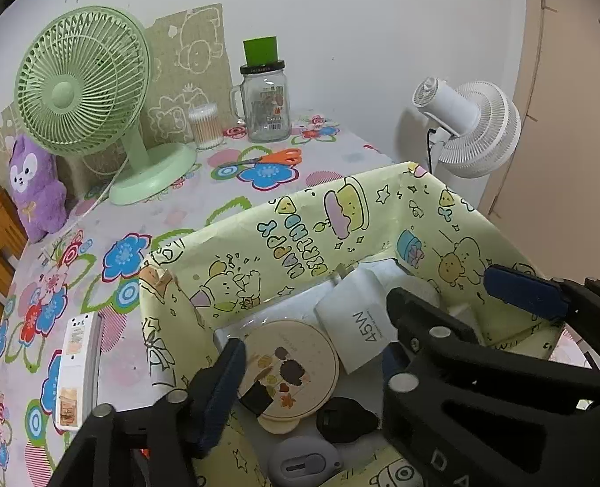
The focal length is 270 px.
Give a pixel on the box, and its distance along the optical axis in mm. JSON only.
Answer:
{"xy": [309, 239], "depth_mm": 179}

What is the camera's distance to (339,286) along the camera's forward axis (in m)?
0.176

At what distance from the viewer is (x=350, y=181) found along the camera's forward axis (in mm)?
169

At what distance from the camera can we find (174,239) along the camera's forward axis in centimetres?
29.3

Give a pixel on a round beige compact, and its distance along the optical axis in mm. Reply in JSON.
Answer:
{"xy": [291, 376], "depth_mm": 161}

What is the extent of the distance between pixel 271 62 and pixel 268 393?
0.435 metres

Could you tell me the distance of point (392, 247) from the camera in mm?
224

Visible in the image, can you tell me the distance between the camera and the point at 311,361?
0.547 ft

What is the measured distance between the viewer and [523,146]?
76.0 centimetres

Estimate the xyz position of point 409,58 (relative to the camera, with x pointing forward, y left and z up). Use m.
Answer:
(0.554, -0.278, 0.504)

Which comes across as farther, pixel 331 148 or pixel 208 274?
pixel 331 148

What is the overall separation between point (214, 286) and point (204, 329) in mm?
34

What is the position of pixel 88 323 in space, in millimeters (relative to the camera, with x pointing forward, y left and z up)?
(197, 209, -70)

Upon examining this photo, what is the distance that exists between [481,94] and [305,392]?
0.745 meters

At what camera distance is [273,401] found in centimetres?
15.0

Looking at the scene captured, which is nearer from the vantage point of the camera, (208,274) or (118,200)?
(208,274)

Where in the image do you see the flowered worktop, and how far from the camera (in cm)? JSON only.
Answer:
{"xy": [265, 187], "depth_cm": 34.6}

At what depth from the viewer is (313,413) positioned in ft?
0.485

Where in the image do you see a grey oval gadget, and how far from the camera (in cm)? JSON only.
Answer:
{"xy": [302, 466], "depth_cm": 11.7}

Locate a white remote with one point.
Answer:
(77, 372)

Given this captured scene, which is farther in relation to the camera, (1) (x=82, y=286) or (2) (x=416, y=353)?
(1) (x=82, y=286)

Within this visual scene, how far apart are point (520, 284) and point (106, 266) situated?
394 mm
